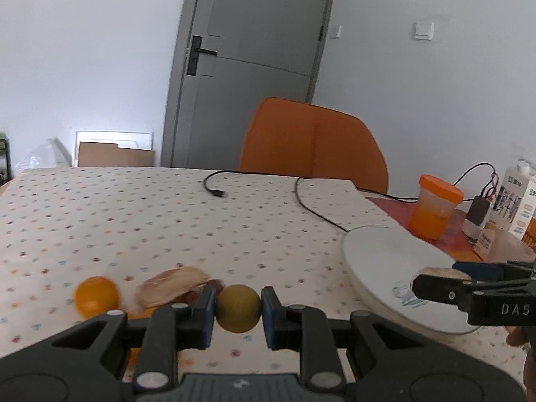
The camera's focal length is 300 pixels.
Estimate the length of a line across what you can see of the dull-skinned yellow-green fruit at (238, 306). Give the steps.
True size ≈ 2.4 cm
Endpoints: (238, 284), (238, 333)
Apparent size = 333 − 284 = 49 px
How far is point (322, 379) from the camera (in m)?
0.060
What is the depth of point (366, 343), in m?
0.073
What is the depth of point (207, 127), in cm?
166.5
